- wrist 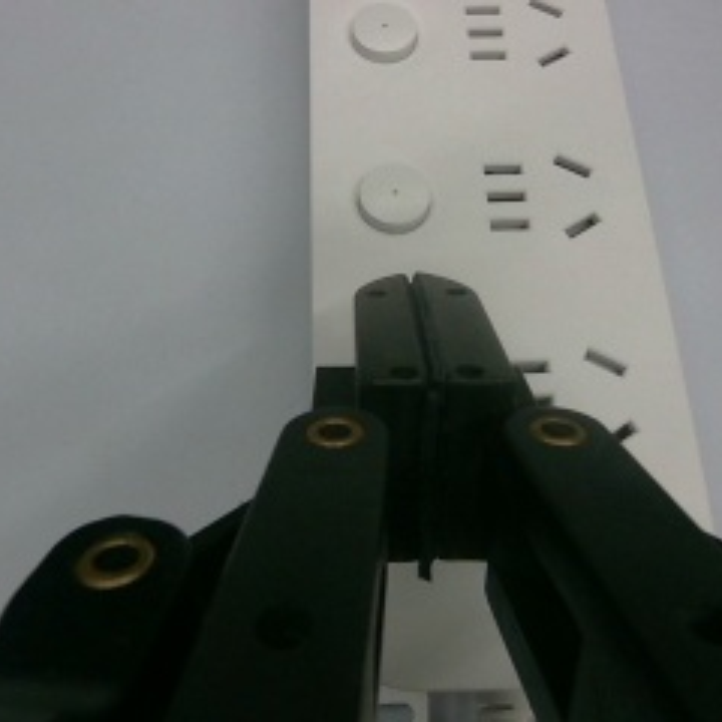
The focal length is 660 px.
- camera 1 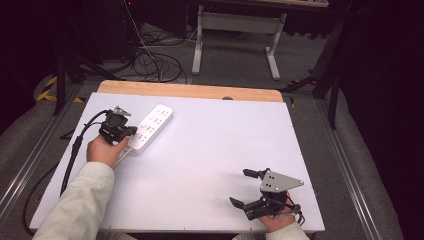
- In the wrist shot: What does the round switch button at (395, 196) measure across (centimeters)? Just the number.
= 1.5
